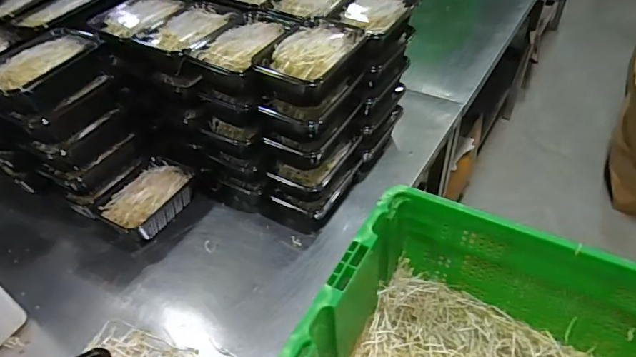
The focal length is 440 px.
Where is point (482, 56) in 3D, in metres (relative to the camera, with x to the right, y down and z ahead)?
(0.471, -0.348, 1.267)

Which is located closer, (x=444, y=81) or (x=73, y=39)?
(x=73, y=39)

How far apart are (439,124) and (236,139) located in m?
0.500

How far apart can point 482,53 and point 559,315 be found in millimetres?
788

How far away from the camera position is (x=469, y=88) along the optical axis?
118.0 cm

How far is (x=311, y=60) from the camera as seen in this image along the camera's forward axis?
66.7 cm

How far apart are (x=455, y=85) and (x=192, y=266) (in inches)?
33.15

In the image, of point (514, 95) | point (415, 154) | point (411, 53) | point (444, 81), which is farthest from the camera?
point (514, 95)

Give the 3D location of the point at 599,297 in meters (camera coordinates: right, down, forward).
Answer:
(0.450, 0.190, 0.708)

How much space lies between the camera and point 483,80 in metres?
1.199

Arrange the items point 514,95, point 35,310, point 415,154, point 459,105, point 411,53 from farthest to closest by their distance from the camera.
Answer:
1. point 514,95
2. point 411,53
3. point 459,105
4. point 415,154
5. point 35,310

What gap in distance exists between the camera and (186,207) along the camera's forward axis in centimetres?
89.3

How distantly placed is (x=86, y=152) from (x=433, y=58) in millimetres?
980

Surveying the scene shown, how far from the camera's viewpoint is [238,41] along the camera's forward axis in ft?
2.395

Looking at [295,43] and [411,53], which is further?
[411,53]

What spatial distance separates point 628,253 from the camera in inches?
72.88

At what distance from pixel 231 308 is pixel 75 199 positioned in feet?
1.329

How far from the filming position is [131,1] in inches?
34.94

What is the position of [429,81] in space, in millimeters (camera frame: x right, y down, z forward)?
(316, -275, 1259)

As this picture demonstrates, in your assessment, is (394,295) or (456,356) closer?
(456,356)

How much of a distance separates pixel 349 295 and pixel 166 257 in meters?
0.358

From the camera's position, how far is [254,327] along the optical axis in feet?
2.337

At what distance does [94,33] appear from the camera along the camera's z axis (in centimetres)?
80.8
